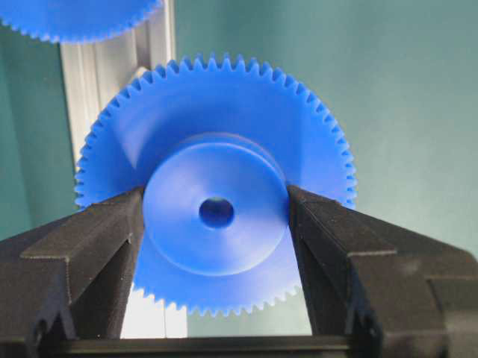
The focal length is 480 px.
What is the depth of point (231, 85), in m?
0.158
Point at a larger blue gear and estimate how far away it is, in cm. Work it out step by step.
Location: (210, 130)
Edge pixels: (145, 73), (294, 287)
Size in the image = √((294 − 145)² + (287 − 73)²) = 261 px
Actual size ≈ 9.4 cm
Distance = focal length × actual size ÷ size in the image = 480 × 9.4 ÷ 261 = 17.3 cm
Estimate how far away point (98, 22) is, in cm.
23.7
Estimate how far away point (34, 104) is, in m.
0.303
